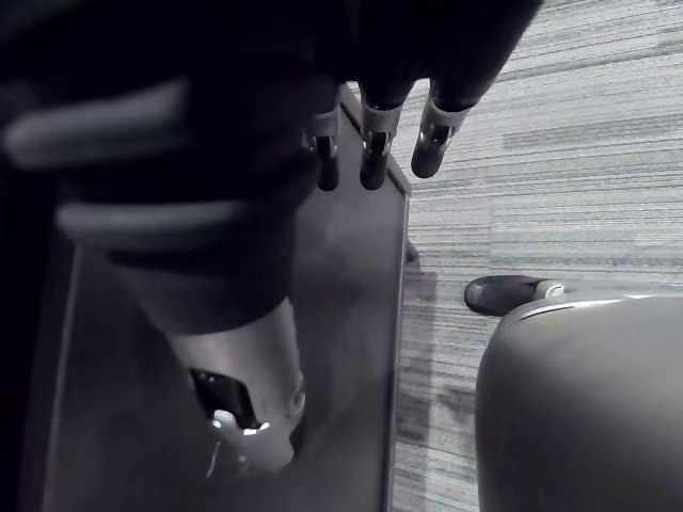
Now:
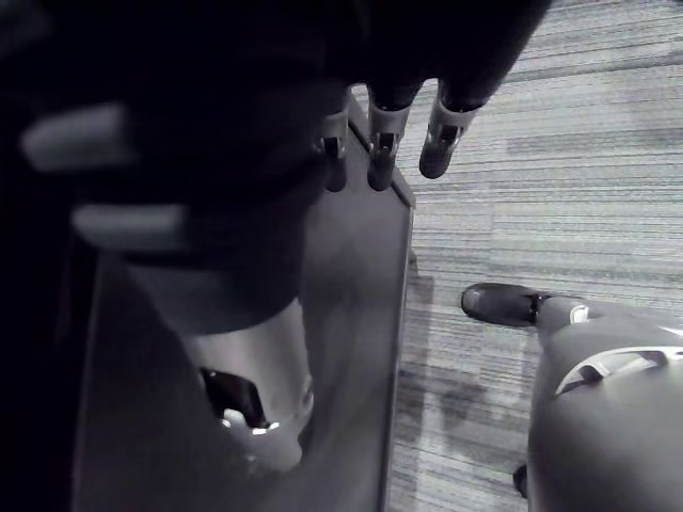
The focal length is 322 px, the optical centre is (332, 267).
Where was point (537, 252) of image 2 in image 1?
[538, 243]
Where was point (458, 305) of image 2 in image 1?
[461, 299]
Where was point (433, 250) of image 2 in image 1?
[435, 245]
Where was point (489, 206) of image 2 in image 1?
[488, 200]
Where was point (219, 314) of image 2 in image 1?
on the gripper
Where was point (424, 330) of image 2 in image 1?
[428, 325]
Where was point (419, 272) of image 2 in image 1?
[422, 268]
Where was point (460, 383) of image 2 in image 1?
[467, 377]
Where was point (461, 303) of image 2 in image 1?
[464, 297]
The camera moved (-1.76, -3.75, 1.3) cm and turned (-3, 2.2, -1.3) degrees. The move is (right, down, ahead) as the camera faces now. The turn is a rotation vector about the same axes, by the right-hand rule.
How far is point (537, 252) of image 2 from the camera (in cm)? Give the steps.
In image 1: (538, 243)
Lens distortion: small
Without the rotation = (538, 243) rotated by (3, -2.2, 1.3) degrees = (523, 231)
Parallax in y = 231 − 252 = -21 px
Pixels from centre = 231 − 267 = -36 px
Depth = (focal length × move down − pixels from centre × move ahead) / parallax = (322 × (-3.75) − (-36) × 1.3) / (-21) = (-1207.5 − (-46.8)) / (-21) = -1160.7 / (-21) = 55.3 cm
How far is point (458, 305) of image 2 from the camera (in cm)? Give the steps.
In image 1: (461, 299)
Lens distortion: small
Without the rotation = (461, 299) rotated by (3, -2.2, 1.3) degrees = (446, 284)
Parallax in y = 284 − 305 = -21 px
Pixels from centre = 284 − 267 = 17 px
Depth = (focal length × move down − pixels from centre × move ahead) / parallax = (322 × (-3.75) − 17 × 1.3) / (-21) = (-1207.5 − 22.1) / (-21) = -1229.6 / (-21) = 58.6 cm
